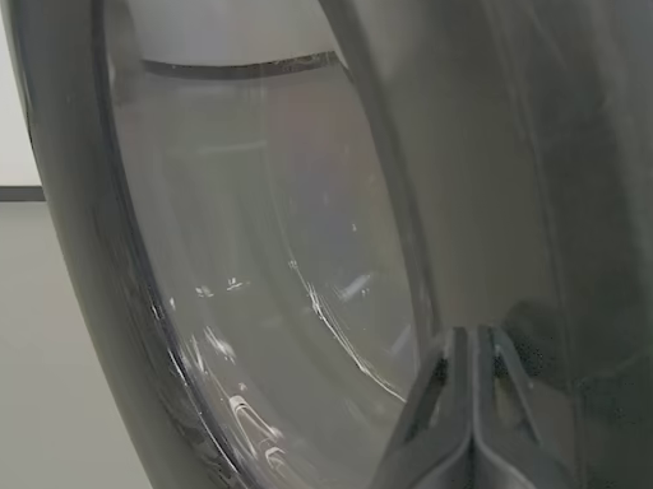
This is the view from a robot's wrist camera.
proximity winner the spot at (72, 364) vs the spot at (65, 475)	the spot at (65, 475)
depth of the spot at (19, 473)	0.78 m
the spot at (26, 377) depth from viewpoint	0.96 m
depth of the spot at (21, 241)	1.41 m
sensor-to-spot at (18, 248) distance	1.37 m
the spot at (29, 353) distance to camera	1.03 m
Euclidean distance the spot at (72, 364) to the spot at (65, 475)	0.24 m
